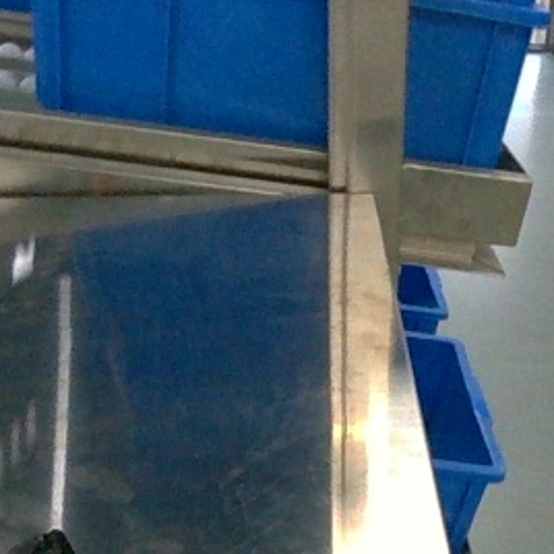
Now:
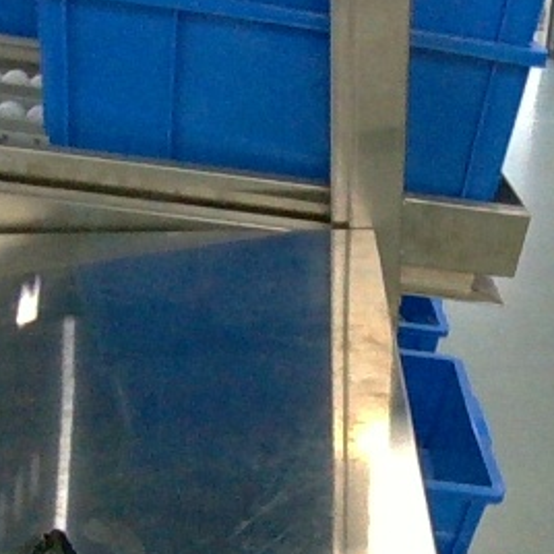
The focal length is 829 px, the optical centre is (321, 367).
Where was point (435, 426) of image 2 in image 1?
[435, 406]
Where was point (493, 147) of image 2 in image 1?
[494, 113]
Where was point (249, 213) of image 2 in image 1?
[245, 179]
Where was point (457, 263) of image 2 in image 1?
[459, 231]
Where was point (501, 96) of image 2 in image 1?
[502, 60]
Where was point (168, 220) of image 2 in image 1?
[163, 185]
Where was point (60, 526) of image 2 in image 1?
[46, 473]
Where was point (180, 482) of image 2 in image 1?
[172, 431]
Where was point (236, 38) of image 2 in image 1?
out of view
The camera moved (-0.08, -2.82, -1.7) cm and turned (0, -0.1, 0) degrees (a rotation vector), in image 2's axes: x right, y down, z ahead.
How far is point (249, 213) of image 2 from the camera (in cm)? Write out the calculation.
Same point in image 1: (245, 179)
Lens distortion: small
With the camera's turn undone = (245, 179) rotated by (0, 0.1, 0) degrees = (246, 179)
Disparity in y = 179 - 213 = -34 px
Pixels from centre = 179 - 367 = -188 px
Depth = (focal length * move down - pixels from centre * move ahead) / disparity = (829 * (-2.82) - (-188) * (-1.7)) / (-34) = (-2337.78 - 319.6) / (-34) = -2657.38 / (-34) = 78.2 cm
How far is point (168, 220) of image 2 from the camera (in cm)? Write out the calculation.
Same point in image 1: (163, 185)
Lens distortion: small
With the camera's turn undone = (163, 185) rotated by (0, 0.1, 0) degrees = (164, 185)
Disparity in y = 185 - 220 = -35 px
Pixels from centre = 185 - 367 = -182 px
Depth = (focal length * move down - pixels from centre * move ahead) / disparity = (829 * (-2.82) - (-182) * (-1.7)) / (-35) = (-2337.78 - 309.4) / (-35) = -2647.18 / (-35) = 75.6 cm
